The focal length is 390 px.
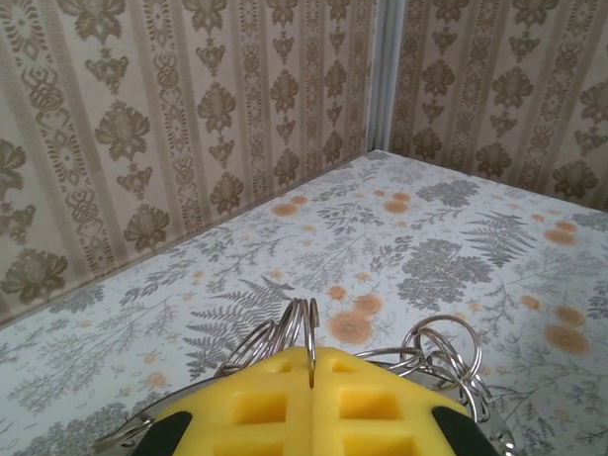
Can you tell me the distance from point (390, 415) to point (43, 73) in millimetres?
464

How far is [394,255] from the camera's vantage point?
1.695 feet

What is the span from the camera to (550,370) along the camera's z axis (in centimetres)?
35.9

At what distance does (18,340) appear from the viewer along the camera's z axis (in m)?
0.389

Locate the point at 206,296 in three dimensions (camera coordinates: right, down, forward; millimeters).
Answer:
(-114, 79, 448)

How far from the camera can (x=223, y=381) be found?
0.074 metres

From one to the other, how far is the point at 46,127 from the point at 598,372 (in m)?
0.601

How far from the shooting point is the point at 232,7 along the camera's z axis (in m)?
0.521

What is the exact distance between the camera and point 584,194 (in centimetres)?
67.4

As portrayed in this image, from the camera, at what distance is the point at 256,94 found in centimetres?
60.4

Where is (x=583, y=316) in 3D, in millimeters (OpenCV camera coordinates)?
(308, 97, 420)

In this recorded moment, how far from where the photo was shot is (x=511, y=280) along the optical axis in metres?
0.471

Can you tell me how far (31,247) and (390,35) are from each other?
28.69 inches

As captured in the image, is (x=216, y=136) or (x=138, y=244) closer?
(x=138, y=244)

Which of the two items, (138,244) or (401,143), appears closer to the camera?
(138,244)

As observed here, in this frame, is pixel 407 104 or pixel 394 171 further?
pixel 407 104

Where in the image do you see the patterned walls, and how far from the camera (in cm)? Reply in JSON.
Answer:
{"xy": [182, 106], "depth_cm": 51.5}

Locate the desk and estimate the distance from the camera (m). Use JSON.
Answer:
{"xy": [429, 215], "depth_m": 0.610}

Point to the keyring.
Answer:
(299, 323)

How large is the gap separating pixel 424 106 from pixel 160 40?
55.2 cm
